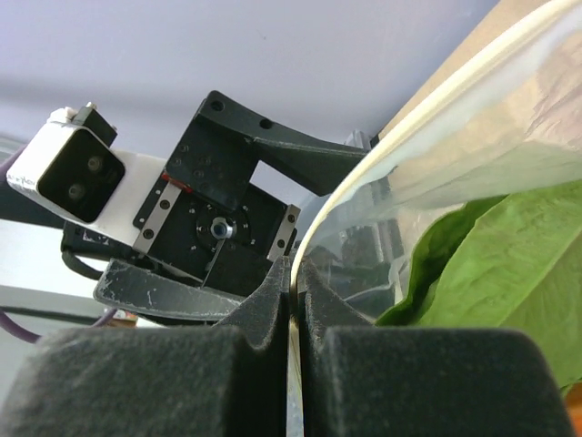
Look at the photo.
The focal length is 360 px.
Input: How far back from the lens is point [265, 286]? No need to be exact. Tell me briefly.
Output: Measured from the camera, point [265, 286] is 11 centimetres away.
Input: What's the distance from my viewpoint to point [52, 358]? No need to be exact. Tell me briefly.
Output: Along the camera's viewing axis, point [52, 358] is 3 centimetres out.
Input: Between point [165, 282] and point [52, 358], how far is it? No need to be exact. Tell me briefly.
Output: The estimated distance from point [165, 282] to point [52, 358] is 16 centimetres.
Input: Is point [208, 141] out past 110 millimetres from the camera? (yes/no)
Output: Yes
